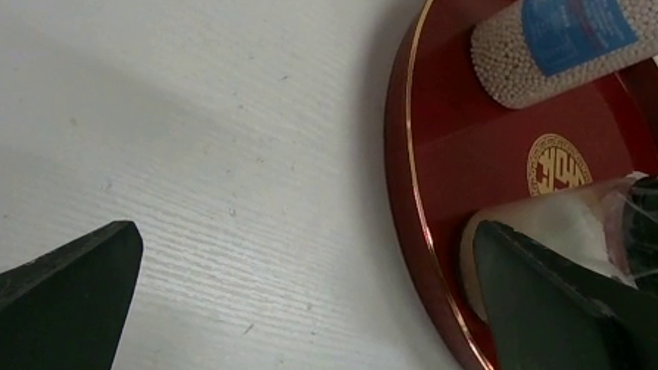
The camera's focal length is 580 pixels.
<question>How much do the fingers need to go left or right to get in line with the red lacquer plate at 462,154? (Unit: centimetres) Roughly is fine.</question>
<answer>8 centimetres to the right</answer>
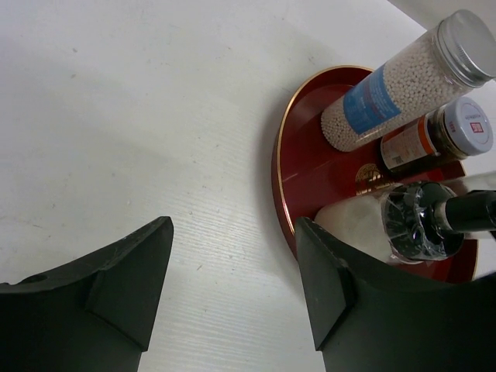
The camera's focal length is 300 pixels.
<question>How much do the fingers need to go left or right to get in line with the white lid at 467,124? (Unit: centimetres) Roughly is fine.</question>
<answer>22 centimetres to the right</answer>
